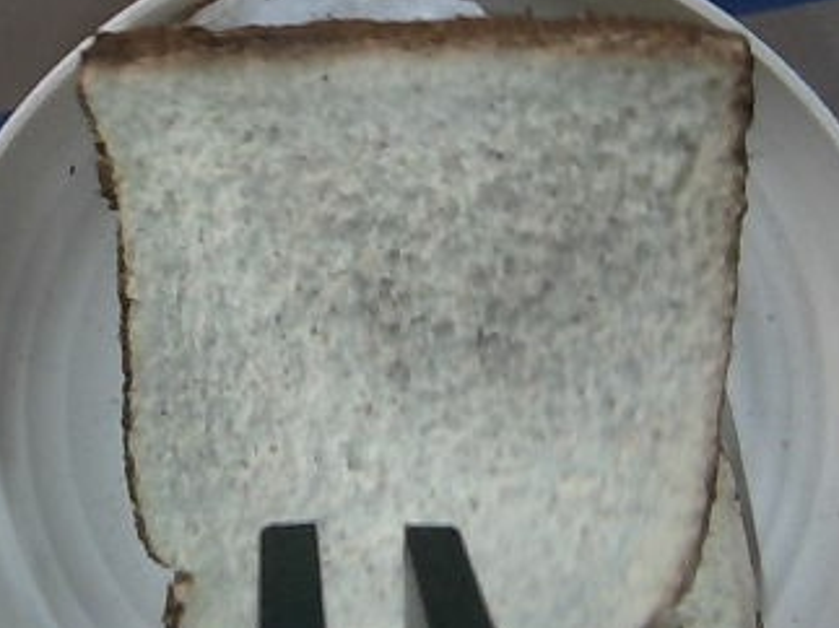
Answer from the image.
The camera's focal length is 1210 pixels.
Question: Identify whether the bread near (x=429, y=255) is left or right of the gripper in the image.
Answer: right

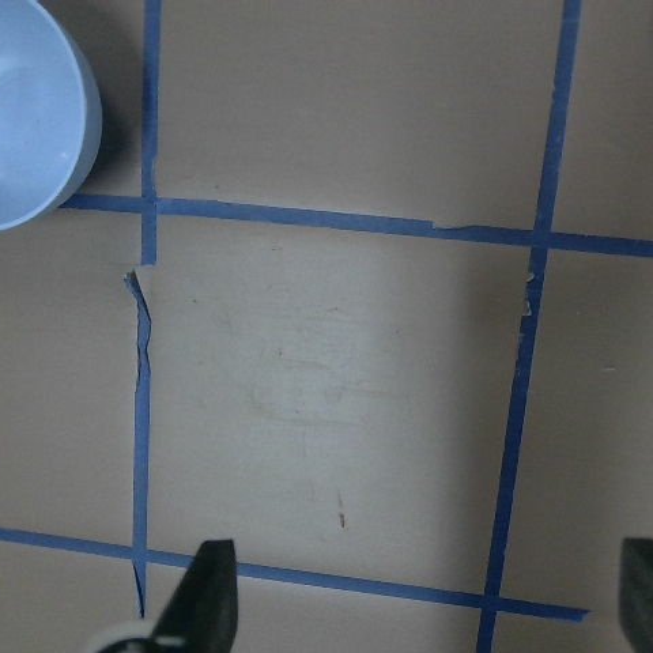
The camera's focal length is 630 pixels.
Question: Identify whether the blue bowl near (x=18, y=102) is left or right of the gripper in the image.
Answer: left

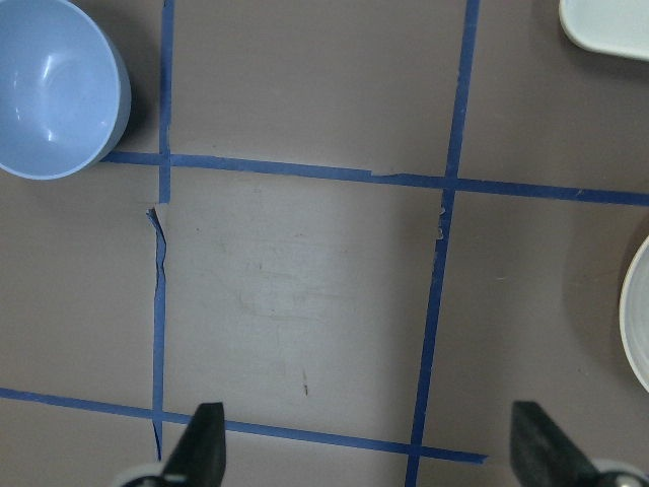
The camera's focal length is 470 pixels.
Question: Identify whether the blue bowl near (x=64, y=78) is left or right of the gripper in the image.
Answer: left

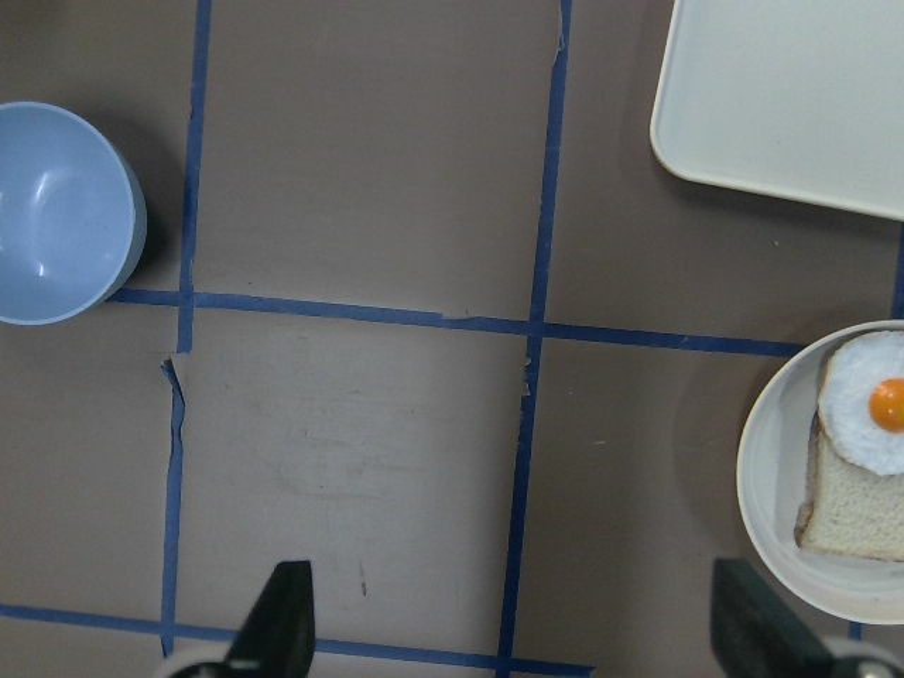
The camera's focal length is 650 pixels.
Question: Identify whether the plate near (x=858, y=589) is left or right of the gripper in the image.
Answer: right

